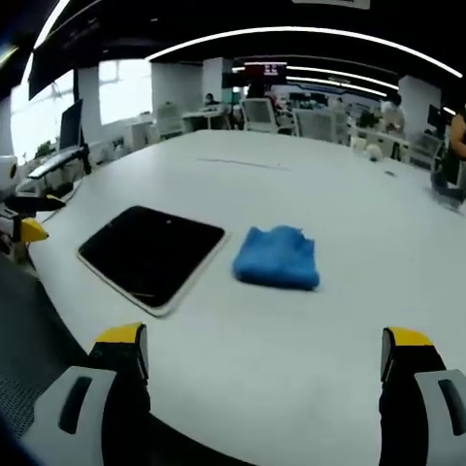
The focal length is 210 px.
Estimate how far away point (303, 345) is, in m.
0.170
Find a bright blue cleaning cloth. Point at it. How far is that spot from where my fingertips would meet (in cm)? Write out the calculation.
Where the fingertips would meet: at (273, 320), depth ≈ 12.8 cm
Bright blue cleaning cloth: at (277, 257), depth ≈ 23.5 cm
Forward = object depth − fingertip depth = 23.5 − 12.8 = 10.7 cm
Right of the fingertips ≈ 1.3 cm
Down from the fingertips ≈ -3.2 cm
Straight-line distance = √(forward² + right² + down²) = √(10.7² + 1.3² + (-3.2)²) = 11.2 cm
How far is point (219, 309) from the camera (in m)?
0.200
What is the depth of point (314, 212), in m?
0.362
